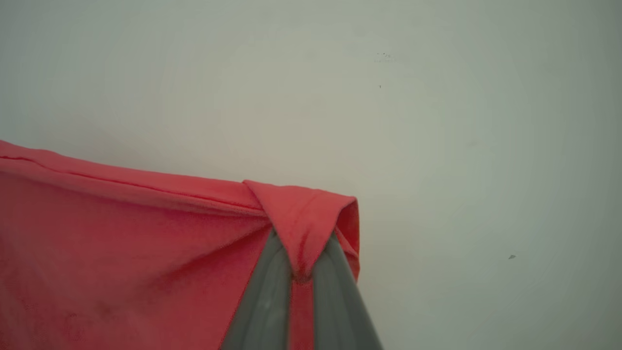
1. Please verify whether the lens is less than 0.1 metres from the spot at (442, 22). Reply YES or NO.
NO
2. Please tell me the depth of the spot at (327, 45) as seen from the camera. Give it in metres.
about 0.267 metres
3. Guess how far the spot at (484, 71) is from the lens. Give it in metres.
about 0.237 metres
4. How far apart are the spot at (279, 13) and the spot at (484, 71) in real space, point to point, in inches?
about 8.9 inches
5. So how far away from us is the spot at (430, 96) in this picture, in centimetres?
about 25.4 centimetres
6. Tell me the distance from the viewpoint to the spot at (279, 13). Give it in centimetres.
about 26.6 centimetres
